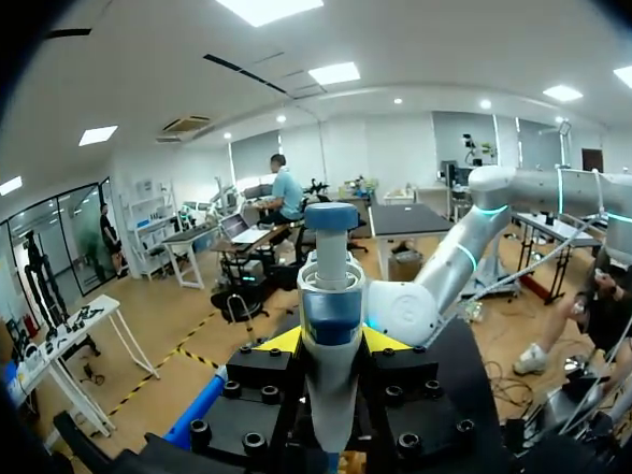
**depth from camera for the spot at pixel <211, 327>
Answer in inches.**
about 81.0 in

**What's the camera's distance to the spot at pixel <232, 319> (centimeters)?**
about 133.8 cm

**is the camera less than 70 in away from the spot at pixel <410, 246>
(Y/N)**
N

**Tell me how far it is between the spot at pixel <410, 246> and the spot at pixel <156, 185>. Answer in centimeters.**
about 486.9 cm

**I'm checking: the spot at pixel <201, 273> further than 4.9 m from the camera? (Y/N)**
N

